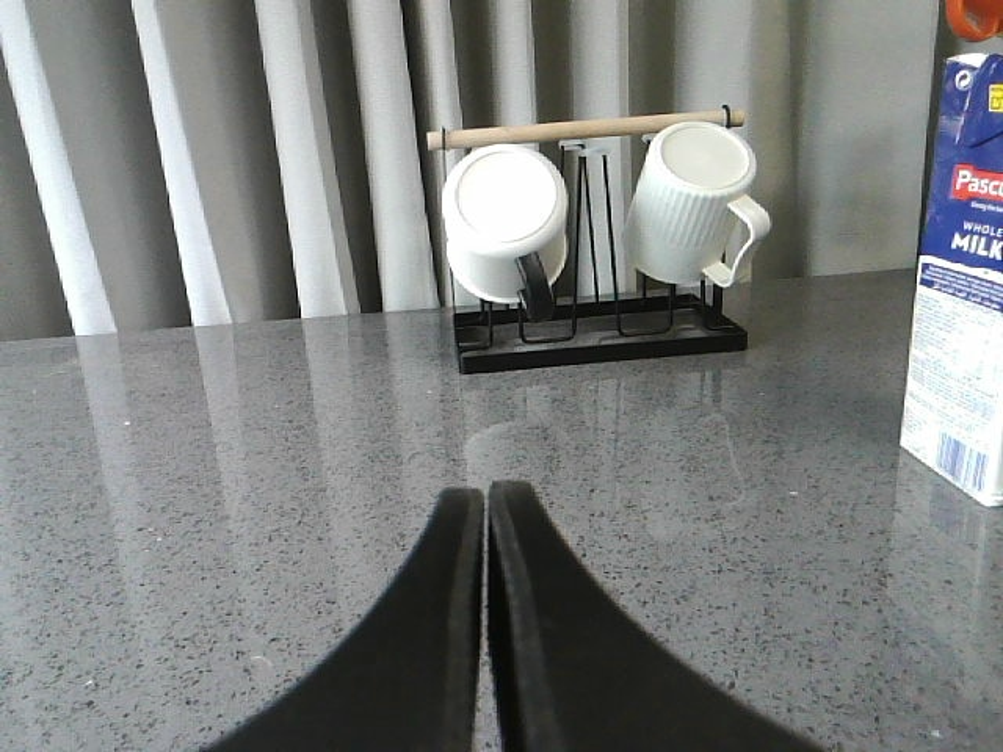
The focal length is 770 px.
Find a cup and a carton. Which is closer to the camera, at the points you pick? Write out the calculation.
Cup: pixel (691, 199), depth ≈ 52.8 cm
Carton: pixel (952, 419), depth ≈ 38.3 cm
Comparison: 38.3 < 52.8
Answer: carton
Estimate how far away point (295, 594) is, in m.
0.332
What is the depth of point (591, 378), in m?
0.560
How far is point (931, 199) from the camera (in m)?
0.389
